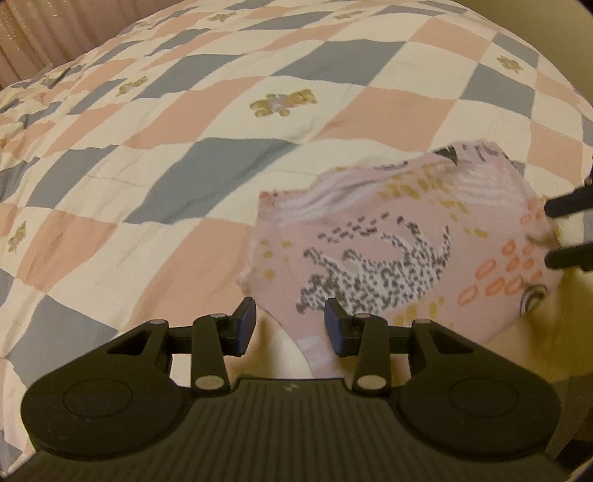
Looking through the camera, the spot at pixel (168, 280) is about 22.4 cm away.
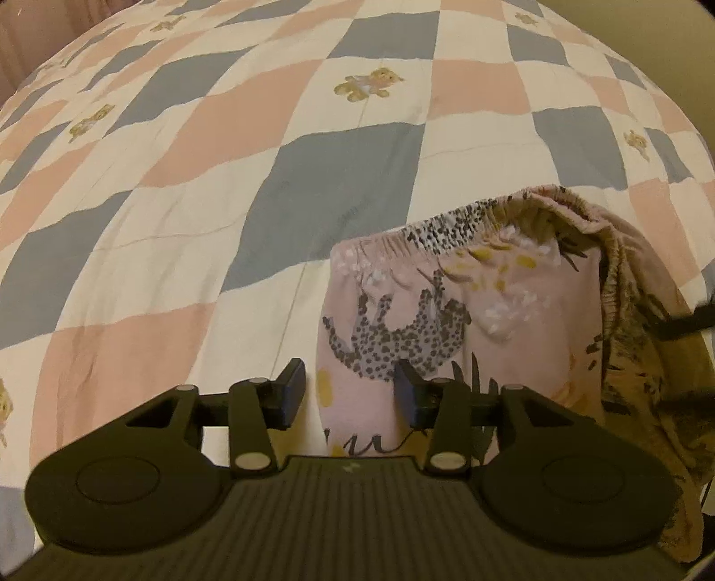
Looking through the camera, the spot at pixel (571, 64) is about 37.0 cm away.
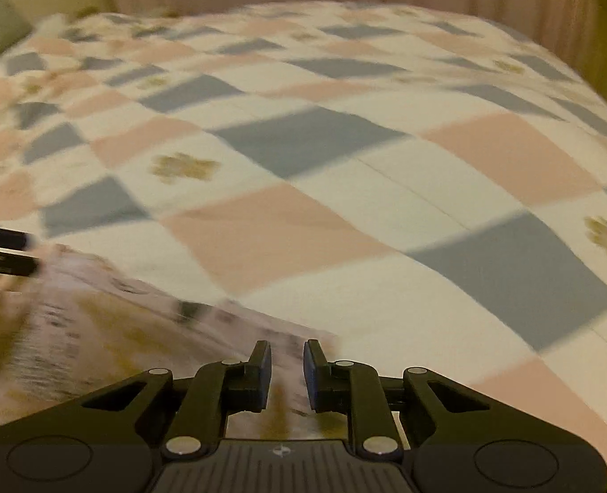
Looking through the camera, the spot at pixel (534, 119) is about 29.8 cm away.
